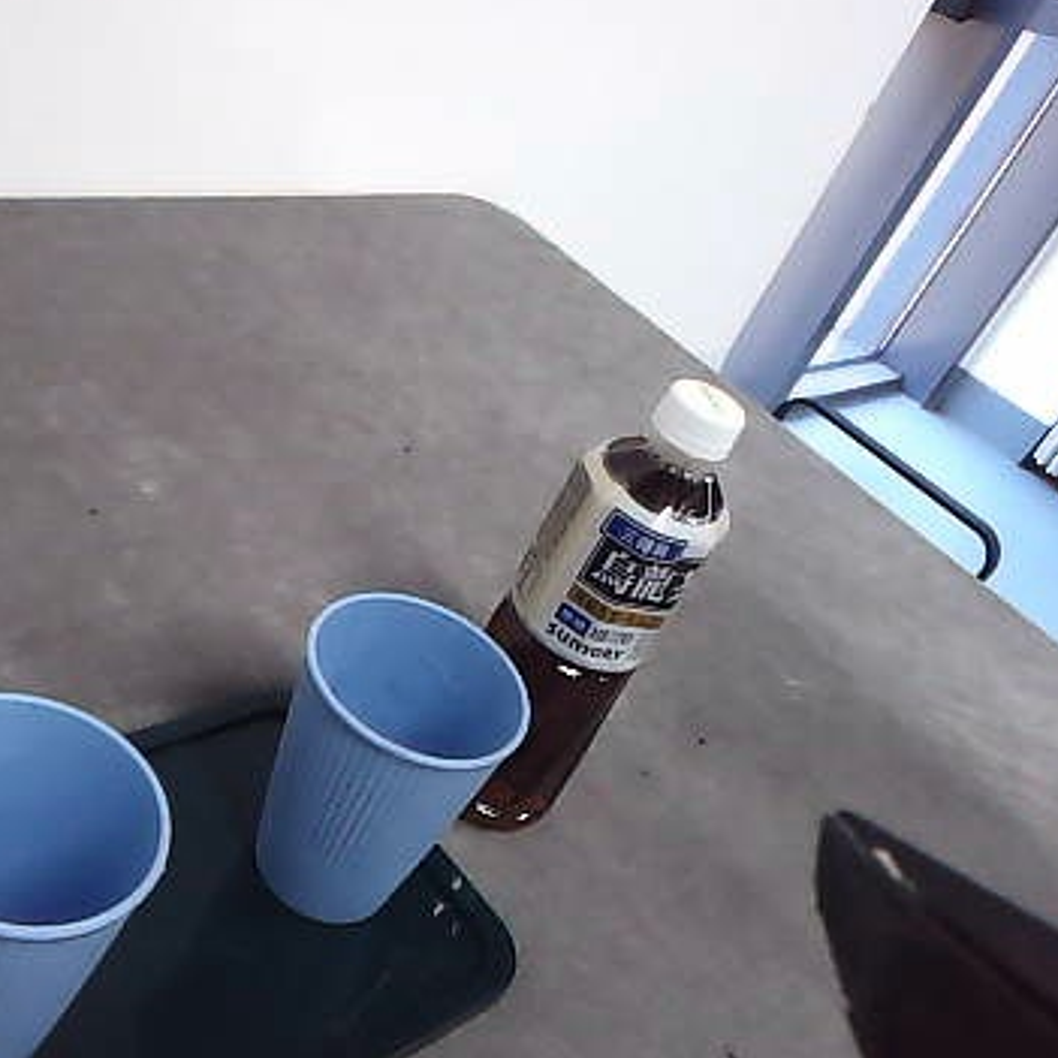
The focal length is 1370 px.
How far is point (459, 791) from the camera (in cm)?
46.9
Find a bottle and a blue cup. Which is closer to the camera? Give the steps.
Bottle: pixel (634, 522), depth ≈ 50.9 cm
Blue cup: pixel (16, 824), depth ≈ 42.4 cm
Depths: 42.4 < 50.9
Closer to the camera: blue cup
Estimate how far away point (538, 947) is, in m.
0.562
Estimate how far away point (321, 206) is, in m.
1.078
